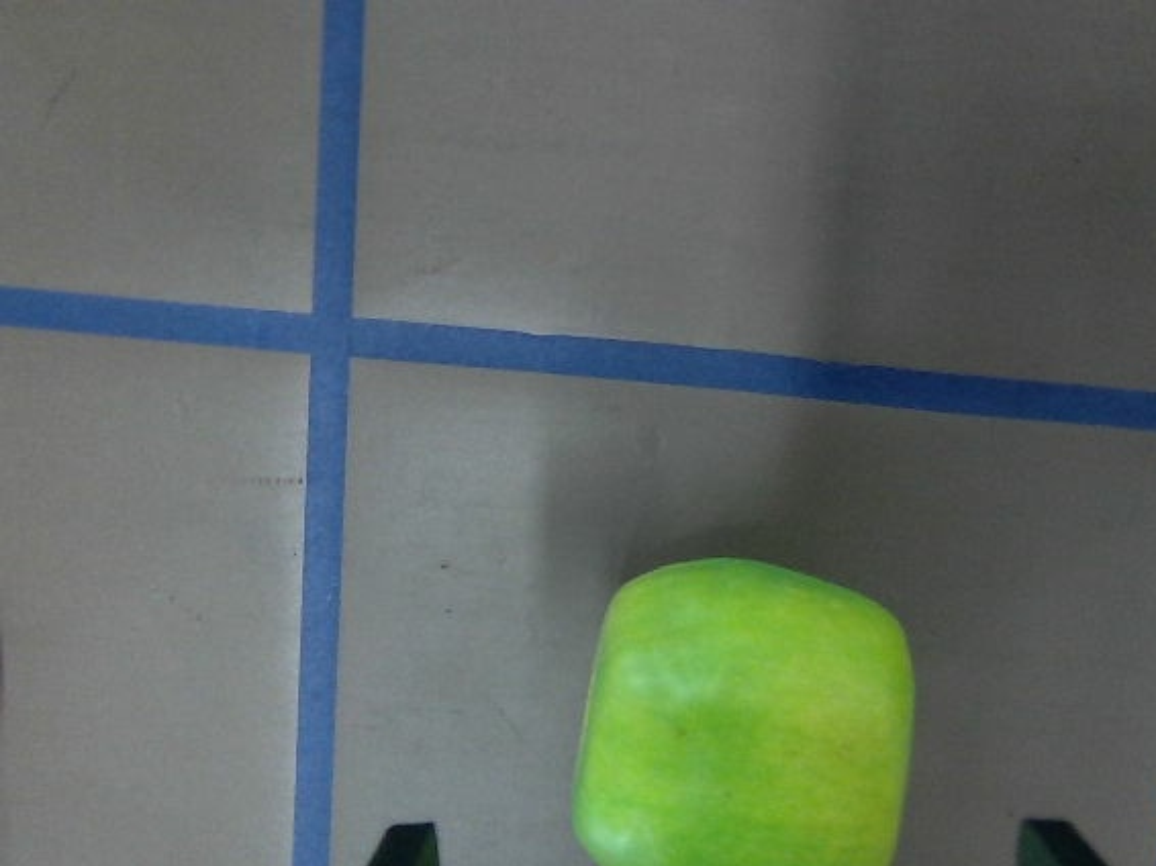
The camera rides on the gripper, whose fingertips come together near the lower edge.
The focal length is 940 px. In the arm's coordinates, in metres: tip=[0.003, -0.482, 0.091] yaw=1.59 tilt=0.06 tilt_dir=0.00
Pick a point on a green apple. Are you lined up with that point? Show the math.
Green apple: at (742, 760)
Going straight down, the gripper lands at: (722, 765)
Gap right in the picture ≈ 0.004 m
Gap up in the picture ≈ 0.001 m
Picture right, in the arm's axes = (cos(yaw), sin(yaw)) = (cos(1.59), sin(1.59)) = (-0.019, 1.000)
Picture up, in the arm's axes = (-sin(yaw), cos(yaw)) = (-1.000, -0.019)
Move = gap right × picture right + gap up × picture up = 0.004 × (-0.019, 1.000) + 0.001 × (-1.000, -0.019) = (-0.001, 0.004) m
Goal = tip + move = (0.003, -0.482) + (-0.001, 0.004) = (0.002, -0.478) m
Length of the move = √((-0.001)² + 0.004²) = 0.004 m
Lined up (within 0.02 m)? 0.004 < 0.02, so yes
